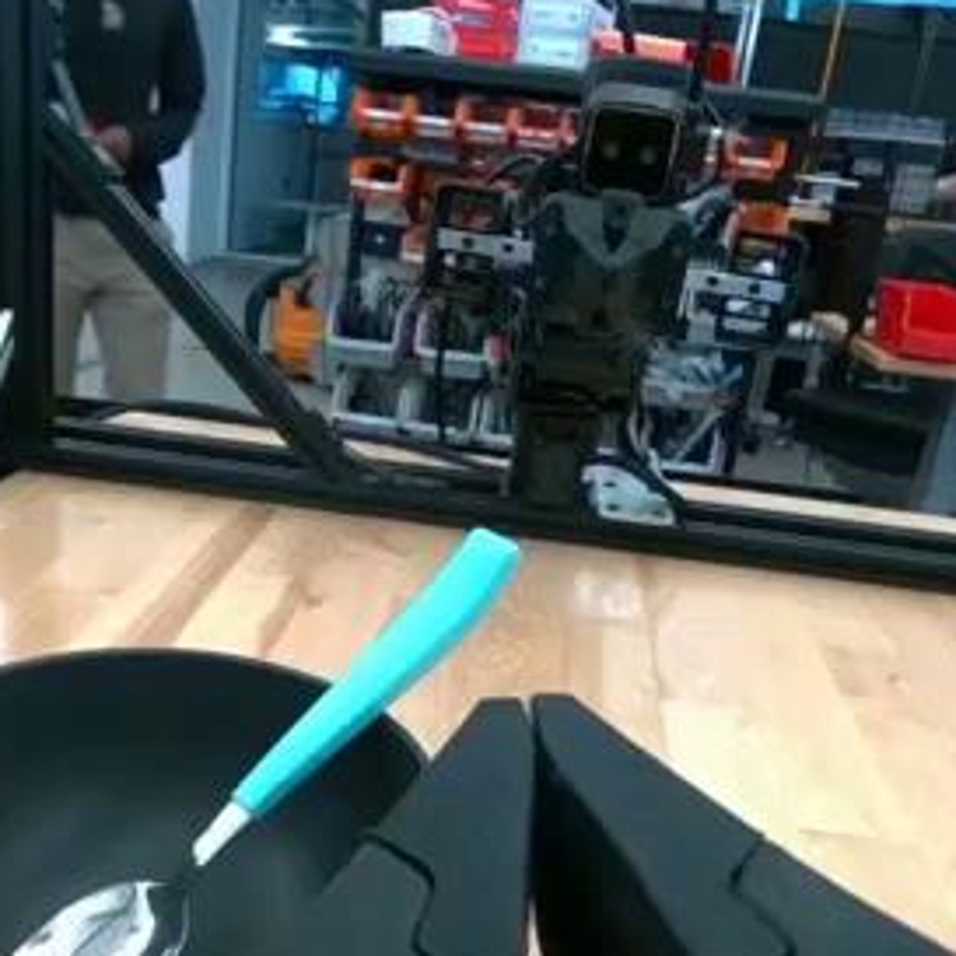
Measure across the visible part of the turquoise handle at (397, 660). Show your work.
True size ≈ 10.7 cm
Opposite edges: (255, 813), (510, 539)
Size in the image = √((510 - 255)² + (813 - 539)²) = 374 px
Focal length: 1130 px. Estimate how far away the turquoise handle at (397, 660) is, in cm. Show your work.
Distance = focal length × true size / size in the image = 1130 × 10.7 / 374 = 32.3 cm
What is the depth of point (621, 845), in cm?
7.3
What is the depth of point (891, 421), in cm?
276.6
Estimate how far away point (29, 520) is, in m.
0.689
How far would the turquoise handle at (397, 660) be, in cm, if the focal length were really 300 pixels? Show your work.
Distance = focal length × true size / size in the image = 300 × 10.7 / 374 = 8.6 cm
